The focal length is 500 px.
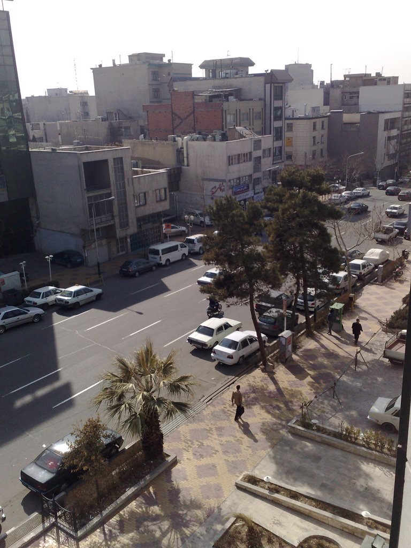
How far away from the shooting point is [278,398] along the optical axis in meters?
20.4

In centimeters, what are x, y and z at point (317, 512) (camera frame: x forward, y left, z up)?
(1325, -296, -633)

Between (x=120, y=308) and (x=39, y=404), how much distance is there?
11840 millimetres

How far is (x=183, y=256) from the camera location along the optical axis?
4331 centimetres

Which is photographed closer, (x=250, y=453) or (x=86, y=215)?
(x=250, y=453)

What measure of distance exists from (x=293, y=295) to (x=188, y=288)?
32.8ft

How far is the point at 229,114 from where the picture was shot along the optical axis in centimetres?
6531

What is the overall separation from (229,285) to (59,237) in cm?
2580

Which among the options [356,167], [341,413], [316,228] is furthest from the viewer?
[356,167]

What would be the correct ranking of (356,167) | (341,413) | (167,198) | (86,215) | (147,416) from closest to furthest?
(147,416)
(341,413)
(86,215)
(167,198)
(356,167)

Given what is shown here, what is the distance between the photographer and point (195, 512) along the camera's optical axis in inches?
553

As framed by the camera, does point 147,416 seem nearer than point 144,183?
Yes

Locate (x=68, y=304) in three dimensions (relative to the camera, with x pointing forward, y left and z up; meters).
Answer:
(32.00, 8.79, -1.94)

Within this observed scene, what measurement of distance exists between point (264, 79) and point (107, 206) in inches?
1530

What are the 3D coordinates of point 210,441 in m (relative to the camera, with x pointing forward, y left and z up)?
(17.52, -0.16, -5.88)

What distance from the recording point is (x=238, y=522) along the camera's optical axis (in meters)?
13.2

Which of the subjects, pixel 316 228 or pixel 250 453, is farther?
pixel 316 228

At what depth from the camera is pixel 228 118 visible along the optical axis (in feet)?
214

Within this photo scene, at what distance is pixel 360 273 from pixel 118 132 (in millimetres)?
53260

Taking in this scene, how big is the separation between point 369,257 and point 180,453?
90.7 feet

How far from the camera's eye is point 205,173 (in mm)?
56125

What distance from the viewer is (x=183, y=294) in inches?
1357

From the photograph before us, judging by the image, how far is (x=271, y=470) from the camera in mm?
15586
